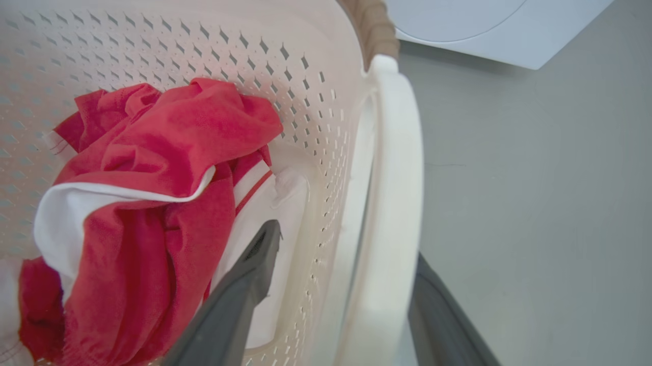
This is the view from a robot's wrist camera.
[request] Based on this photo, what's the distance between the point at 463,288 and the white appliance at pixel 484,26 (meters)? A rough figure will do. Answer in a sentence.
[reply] It's about 0.19 m.
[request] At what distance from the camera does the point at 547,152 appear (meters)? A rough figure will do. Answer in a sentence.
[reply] That's 0.21 m.
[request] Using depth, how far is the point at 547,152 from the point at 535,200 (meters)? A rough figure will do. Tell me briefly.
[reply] 0.04 m or so.
